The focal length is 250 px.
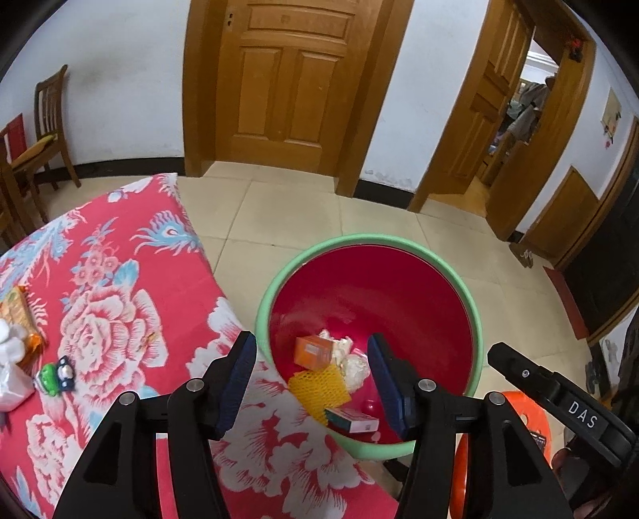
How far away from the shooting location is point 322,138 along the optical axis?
1278 millimetres

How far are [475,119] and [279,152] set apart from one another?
51.98 inches

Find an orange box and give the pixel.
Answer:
(314, 351)

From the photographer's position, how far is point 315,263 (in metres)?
0.286

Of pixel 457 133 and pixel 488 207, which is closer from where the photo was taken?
pixel 457 133

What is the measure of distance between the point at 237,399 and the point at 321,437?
3.39 inches

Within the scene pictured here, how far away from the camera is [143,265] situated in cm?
19.0

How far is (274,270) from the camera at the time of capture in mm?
936

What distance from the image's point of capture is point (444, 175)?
1.449 metres

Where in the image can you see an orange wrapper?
[20,315]

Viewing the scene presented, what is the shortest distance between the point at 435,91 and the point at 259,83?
0.900 metres

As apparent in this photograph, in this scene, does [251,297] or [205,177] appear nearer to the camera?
[251,297]

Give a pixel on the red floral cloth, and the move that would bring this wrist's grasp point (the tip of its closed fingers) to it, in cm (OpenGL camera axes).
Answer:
(120, 319), offset (-15.6, -0.3, -2.1)

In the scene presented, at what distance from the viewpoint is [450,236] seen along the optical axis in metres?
1.339

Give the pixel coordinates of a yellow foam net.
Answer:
(320, 389)

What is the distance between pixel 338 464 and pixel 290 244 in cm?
95.1

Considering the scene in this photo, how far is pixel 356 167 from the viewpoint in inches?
47.30

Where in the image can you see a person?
(527, 108)

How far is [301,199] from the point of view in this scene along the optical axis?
1251mm

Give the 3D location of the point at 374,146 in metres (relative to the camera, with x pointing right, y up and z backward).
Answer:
(0.305, 0.643, -1.107)

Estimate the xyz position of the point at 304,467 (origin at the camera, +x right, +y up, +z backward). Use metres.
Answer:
(-0.006, -0.122, -0.120)

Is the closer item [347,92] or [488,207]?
[347,92]
